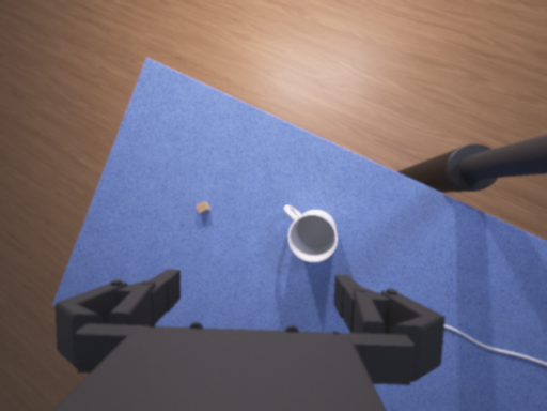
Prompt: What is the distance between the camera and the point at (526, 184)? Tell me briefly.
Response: Around 1.078 metres.

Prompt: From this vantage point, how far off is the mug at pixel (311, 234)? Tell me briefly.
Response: I'd say 0.536 metres.

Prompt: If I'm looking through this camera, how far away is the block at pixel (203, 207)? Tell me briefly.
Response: The depth is 0.580 metres.

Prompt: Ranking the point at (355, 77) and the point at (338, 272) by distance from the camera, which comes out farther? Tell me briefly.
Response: The point at (355, 77), I'd say.

